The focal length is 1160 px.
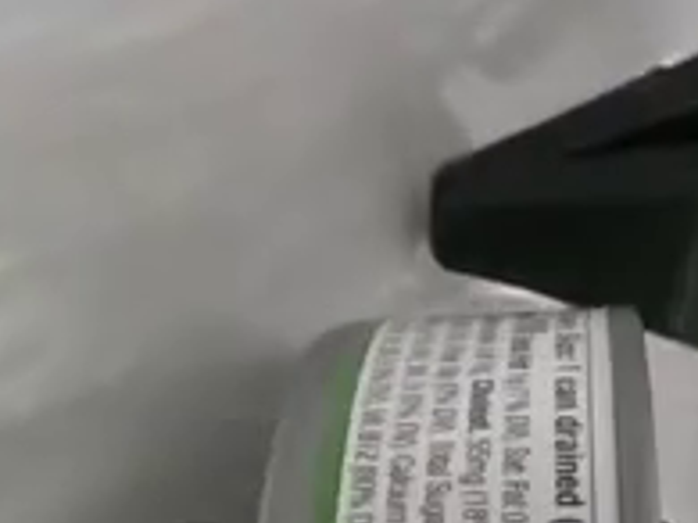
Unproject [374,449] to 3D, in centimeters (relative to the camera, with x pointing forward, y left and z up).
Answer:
(9.5, -0.2, -1.6)

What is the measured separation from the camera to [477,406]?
97 mm

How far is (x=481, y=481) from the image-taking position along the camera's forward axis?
0.09 m

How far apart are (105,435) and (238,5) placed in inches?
1.98

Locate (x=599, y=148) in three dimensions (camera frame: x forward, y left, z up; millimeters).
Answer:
(172, -36, 16)

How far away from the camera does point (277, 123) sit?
0.459 feet

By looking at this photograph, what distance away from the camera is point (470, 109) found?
0.18 meters

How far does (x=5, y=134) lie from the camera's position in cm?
10.7

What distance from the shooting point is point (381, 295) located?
0.525ft

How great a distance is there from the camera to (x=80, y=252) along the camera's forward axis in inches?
4.50

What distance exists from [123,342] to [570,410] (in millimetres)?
48

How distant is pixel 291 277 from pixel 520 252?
0.04 meters

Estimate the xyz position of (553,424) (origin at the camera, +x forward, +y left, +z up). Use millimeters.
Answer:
(95, -17, -13)

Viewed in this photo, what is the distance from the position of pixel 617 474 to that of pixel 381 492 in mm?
19

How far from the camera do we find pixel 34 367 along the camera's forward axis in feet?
0.36

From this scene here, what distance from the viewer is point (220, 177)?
0.431 ft

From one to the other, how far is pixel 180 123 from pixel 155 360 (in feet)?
0.08
